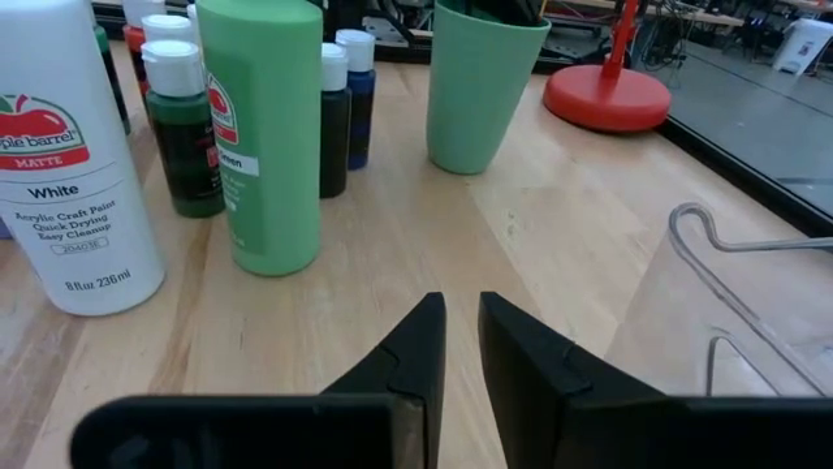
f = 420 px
the larger green bottle seen at (258,33) sideways distance from gripper (millimetres; count right as positive): -71
distance from fingertips to the green cup seen at (484,51) (millimetres): 227
end effector lateral offset to the white bottle seen at (73,214) (millimetres; count right as positive): -146
fingers to the larger green bottle seen at (258,33) forward along the gripper's axis (millimetres): 78
the white bottle seen at (73,214) up/down from approach axis (gripper frame) (millimetres; count up as positive): +7
gripper line to the larger green bottle seen at (258,33), vertical (wrist cam) (millimetres; count up as positive): +72
